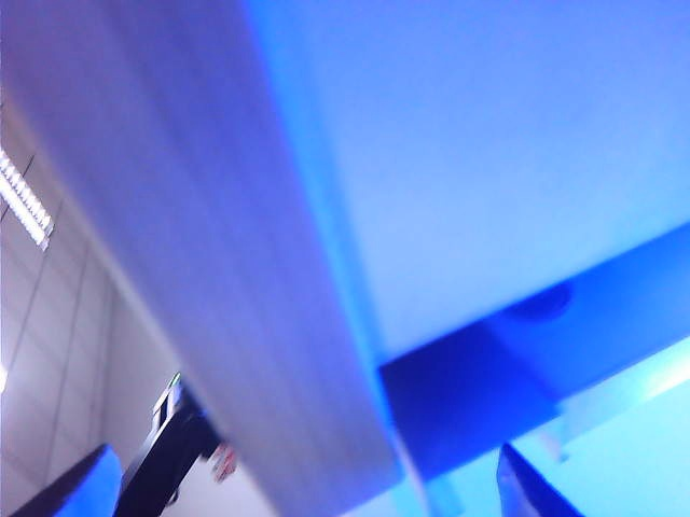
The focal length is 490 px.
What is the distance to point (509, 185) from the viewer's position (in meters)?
0.071

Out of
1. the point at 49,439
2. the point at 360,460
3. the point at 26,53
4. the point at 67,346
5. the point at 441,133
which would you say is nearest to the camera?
the point at 26,53

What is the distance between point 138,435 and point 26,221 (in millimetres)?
2307

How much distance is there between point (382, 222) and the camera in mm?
66

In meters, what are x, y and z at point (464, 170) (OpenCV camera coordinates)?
(0.015, -0.012, 0.067)

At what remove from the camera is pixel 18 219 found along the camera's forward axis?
180.12 inches

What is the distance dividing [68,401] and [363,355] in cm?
479.8

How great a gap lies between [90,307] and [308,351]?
5871 millimetres

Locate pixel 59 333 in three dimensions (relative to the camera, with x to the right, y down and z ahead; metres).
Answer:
(-2.615, 0.685, 4.423)

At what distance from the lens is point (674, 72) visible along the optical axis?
72 millimetres

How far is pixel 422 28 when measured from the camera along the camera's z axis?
5.5cm

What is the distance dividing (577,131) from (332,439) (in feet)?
0.200

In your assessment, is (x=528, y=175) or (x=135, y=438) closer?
(x=528, y=175)

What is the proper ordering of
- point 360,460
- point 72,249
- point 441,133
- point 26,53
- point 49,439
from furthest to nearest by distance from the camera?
point 72,249, point 49,439, point 360,460, point 441,133, point 26,53

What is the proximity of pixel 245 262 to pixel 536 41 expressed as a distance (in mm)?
45

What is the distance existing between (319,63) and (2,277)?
4.769 m

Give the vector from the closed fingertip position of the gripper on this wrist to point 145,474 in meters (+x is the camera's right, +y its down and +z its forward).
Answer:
(-0.197, 0.181, 0.398)

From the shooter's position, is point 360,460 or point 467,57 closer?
point 467,57

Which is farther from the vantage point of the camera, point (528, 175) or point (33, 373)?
point (33, 373)

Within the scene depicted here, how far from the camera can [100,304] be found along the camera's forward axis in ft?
18.167

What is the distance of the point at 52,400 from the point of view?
3.872 m

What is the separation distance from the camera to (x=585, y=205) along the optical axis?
3.12 inches

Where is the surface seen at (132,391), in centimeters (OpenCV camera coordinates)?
(-210.3, 129.2, 473.0)

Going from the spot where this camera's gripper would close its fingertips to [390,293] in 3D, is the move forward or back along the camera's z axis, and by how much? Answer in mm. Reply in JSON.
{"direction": "back", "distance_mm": 22}

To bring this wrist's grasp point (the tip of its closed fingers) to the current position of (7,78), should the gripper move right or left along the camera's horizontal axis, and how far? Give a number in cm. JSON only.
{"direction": "left", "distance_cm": 2.1}

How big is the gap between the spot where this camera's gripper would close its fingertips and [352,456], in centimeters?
1.4

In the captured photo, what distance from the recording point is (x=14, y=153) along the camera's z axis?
197.98 inches
